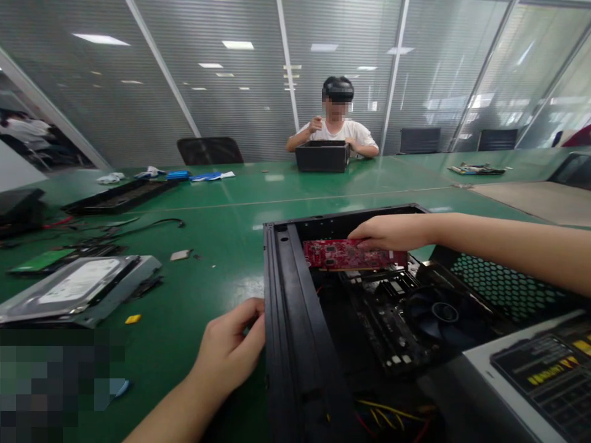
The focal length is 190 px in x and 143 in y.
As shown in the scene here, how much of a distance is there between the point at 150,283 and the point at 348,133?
1.495 metres

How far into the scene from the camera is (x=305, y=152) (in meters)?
1.055

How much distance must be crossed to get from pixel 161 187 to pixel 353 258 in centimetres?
104.6

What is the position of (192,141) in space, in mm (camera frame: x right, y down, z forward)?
(-935, -995, 2086)

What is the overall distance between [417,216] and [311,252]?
0.570 ft

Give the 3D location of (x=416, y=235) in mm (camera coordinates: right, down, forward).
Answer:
(146, 23, 210)

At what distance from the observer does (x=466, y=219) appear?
0.182 m

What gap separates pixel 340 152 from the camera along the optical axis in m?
1.037

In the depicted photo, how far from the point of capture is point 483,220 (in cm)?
17.0

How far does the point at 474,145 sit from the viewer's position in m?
2.814

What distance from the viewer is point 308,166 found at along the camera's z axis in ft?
3.576

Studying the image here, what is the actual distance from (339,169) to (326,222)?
0.866m

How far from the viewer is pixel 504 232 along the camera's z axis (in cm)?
15.0

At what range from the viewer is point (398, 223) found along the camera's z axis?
22.7 centimetres

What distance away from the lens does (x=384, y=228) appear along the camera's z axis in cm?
23.5

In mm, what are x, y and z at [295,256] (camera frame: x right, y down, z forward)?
(1, 56, 233)
